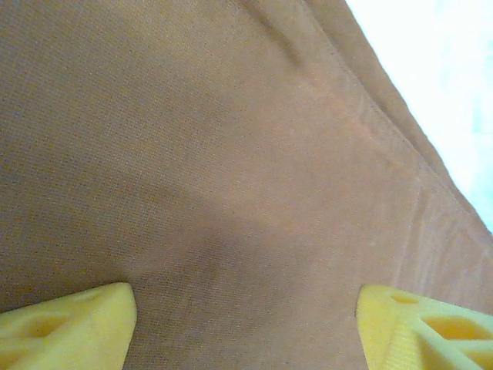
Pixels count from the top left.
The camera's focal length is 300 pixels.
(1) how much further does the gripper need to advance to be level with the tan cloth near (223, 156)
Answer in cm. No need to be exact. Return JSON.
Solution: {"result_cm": 3}
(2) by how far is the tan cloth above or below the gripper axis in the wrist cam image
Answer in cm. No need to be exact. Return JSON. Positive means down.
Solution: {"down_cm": -3}
